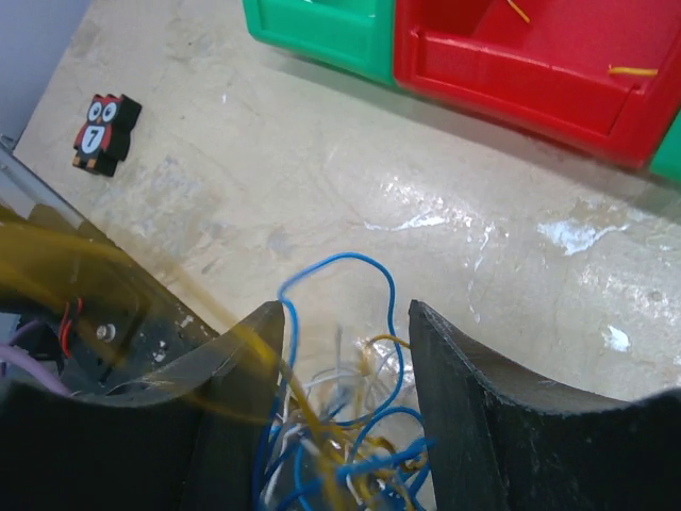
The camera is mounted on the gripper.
so is the owl card left of the tool tip or what
Yes
Measure the gap from the fingertips to the red plastic bin @ (535, 75). Give it in cm.
11.9 centimeters
how far forward along the approach axis is the owl card relative to the finger tips
Give it in cm.
21.8 centimeters
Quick check: fingertips to the adjoining green bin @ (346, 34), along the approach axis, how far? Give it in cm.
14.5 centimeters
